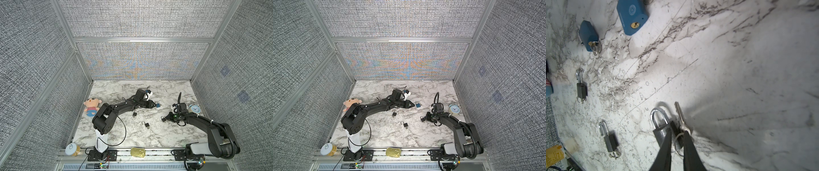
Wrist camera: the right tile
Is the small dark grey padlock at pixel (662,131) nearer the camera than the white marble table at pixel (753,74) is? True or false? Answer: false
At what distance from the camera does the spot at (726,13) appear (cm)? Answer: 7.5cm
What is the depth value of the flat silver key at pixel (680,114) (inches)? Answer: 4.2in
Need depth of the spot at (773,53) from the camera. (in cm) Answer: 6.5cm
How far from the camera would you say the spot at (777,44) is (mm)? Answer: 64mm
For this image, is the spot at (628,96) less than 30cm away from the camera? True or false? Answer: true
